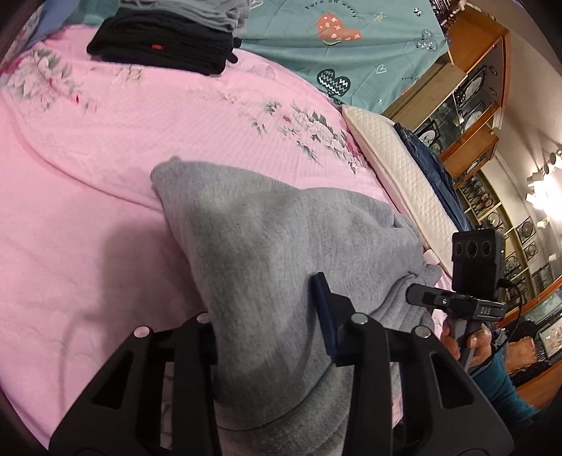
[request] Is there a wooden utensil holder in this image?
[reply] No
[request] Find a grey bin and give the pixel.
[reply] I don't see a grey bin.
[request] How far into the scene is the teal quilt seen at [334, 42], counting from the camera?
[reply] 18.8 inches
